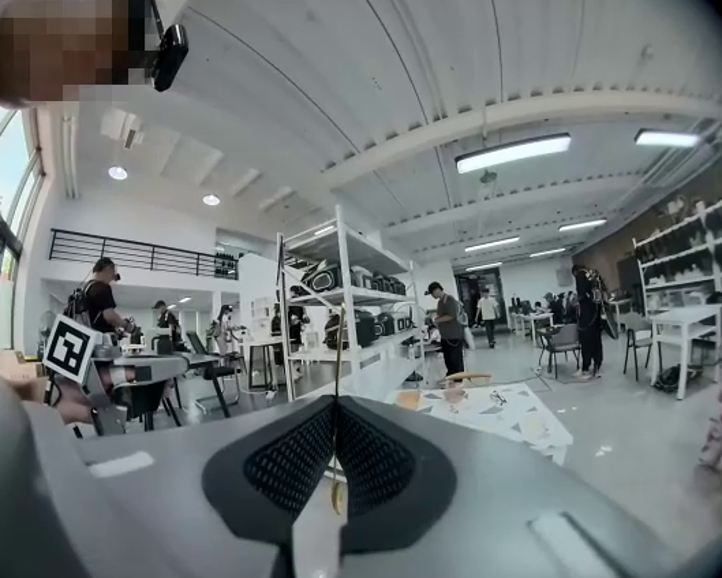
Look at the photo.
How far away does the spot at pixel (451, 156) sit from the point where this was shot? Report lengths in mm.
2061
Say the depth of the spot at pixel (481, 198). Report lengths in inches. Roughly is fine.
120
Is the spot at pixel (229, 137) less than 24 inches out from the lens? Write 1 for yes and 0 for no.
0
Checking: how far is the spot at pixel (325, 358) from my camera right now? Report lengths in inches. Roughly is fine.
50
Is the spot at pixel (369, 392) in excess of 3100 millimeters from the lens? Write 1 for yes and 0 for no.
0
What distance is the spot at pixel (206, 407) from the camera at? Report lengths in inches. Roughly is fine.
74
